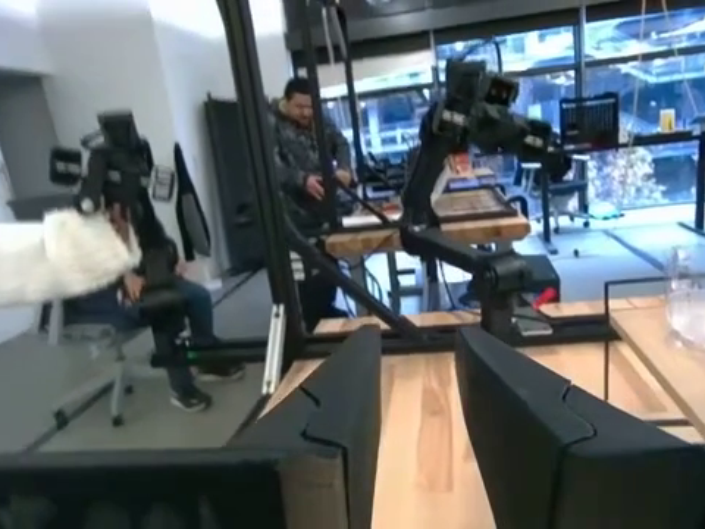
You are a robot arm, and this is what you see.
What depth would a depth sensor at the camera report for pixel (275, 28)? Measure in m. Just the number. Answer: 4.33
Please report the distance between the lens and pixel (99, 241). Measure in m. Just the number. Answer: 0.66
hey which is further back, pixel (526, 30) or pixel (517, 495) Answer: pixel (526, 30)
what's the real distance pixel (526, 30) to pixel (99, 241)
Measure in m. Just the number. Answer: 4.77
